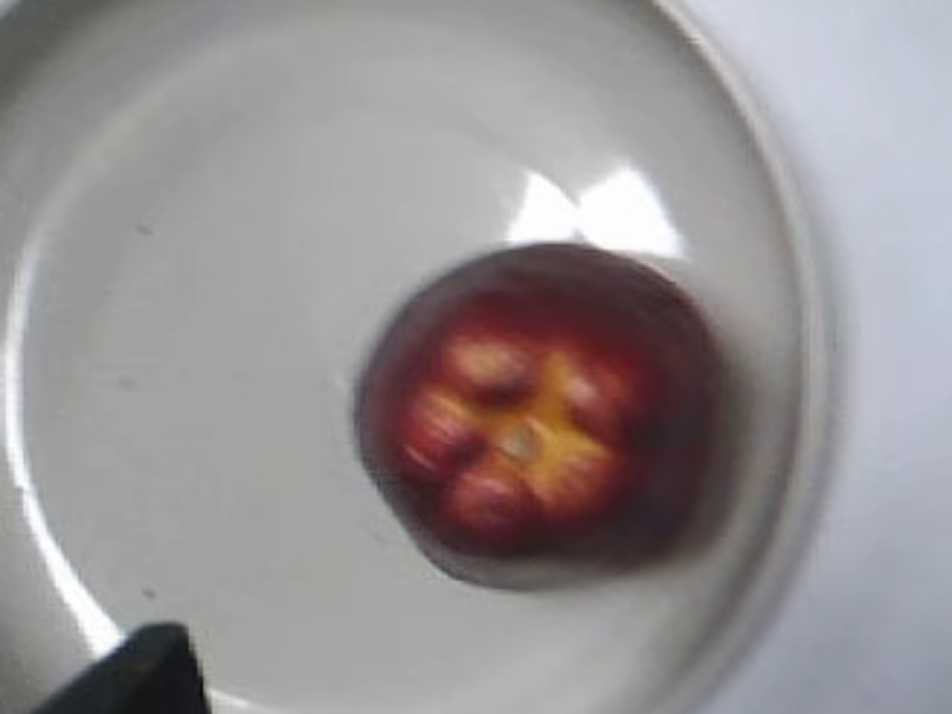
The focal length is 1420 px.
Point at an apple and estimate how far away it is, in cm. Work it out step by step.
Position in the image: (535, 410)
Edge pixels: (359, 441), (730, 388)
Size in the image = sqrt((730 - 359)**2 + (441 - 388)**2) = 375 px
Real size ~ 7.2 cm
Distance = focal length * real size / size in the image = 1420 * 7.2 / 375 = 27.3 cm
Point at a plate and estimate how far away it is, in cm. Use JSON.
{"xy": [79, 375], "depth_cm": 31.8}
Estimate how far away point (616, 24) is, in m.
0.28
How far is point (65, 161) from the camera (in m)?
0.31
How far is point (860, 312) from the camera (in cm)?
28.8
